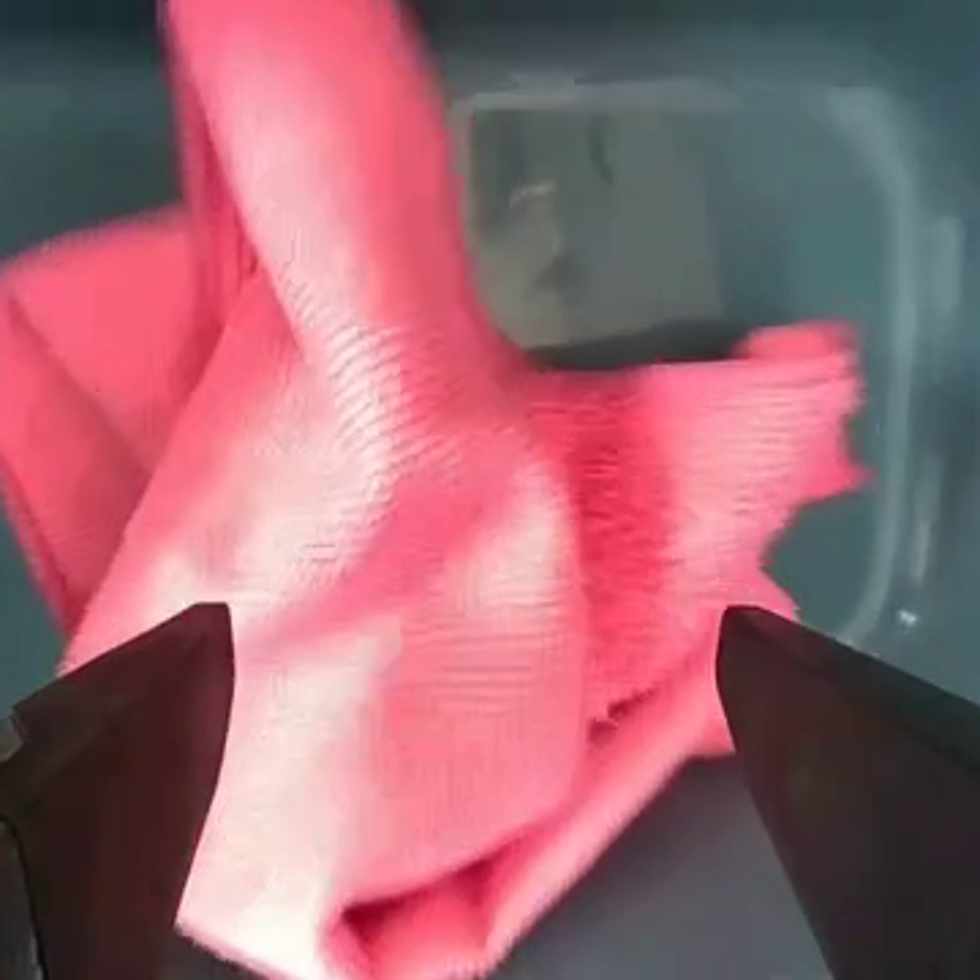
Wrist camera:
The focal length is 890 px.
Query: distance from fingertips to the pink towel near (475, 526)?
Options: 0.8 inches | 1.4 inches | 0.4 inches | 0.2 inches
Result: 1.4 inches
